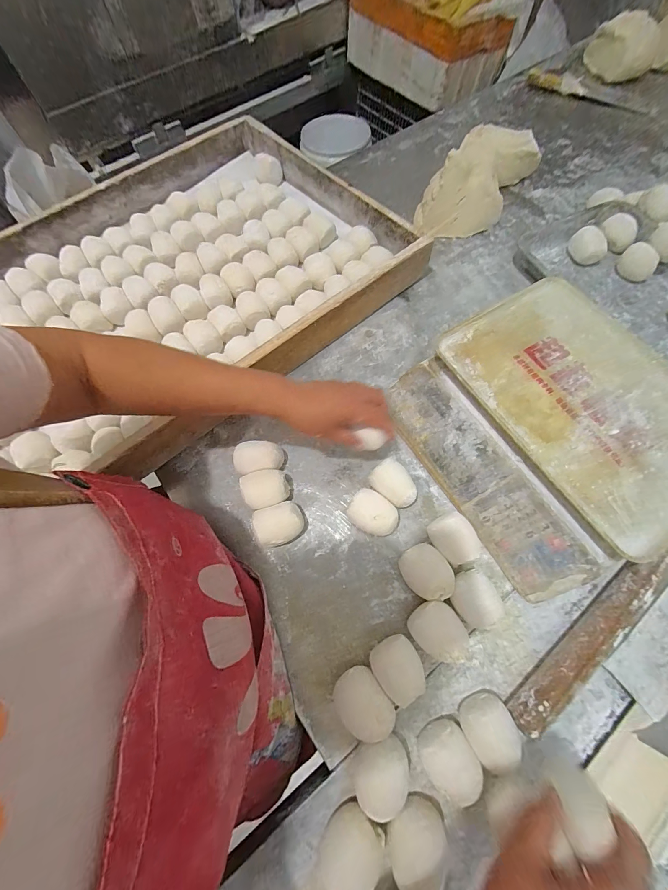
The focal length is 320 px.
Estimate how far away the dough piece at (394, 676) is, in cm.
36.6
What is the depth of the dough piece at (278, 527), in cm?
42.9
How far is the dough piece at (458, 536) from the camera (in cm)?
41.2
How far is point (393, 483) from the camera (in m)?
0.419
